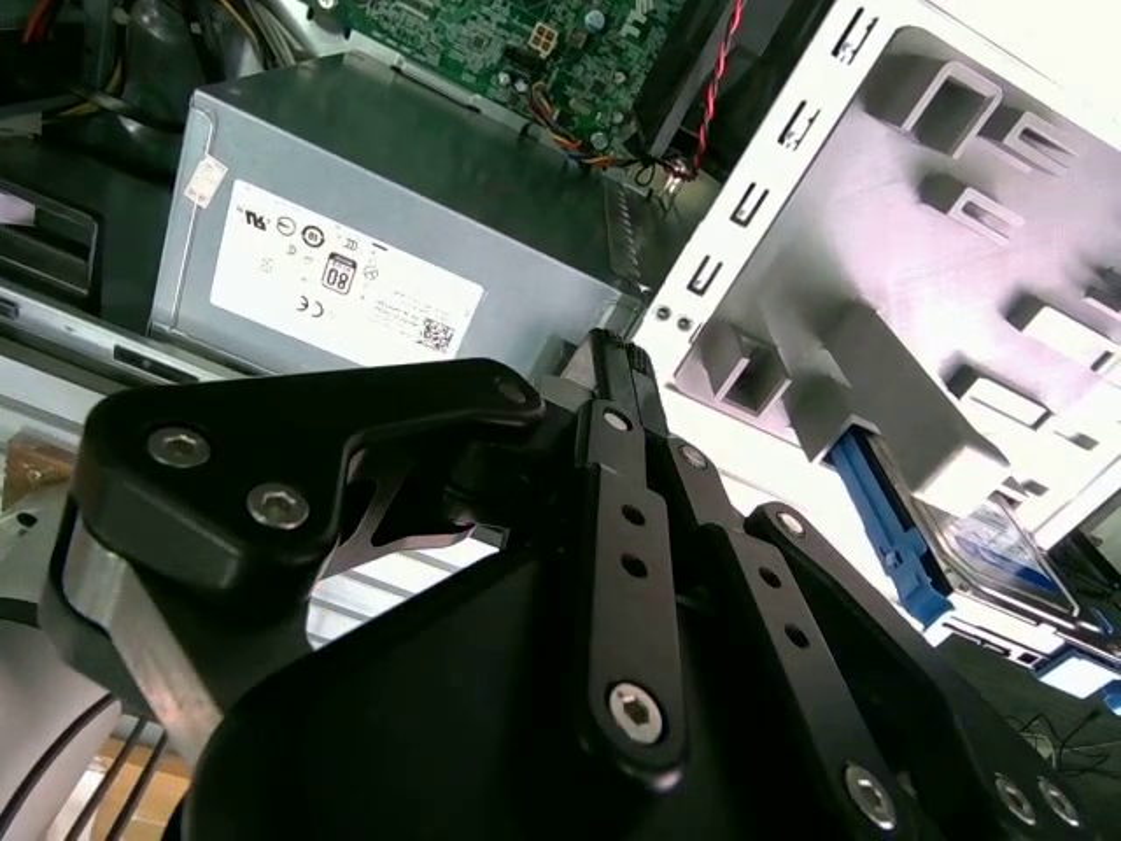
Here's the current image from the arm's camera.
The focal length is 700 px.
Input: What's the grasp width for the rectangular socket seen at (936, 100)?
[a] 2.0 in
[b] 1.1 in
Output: a
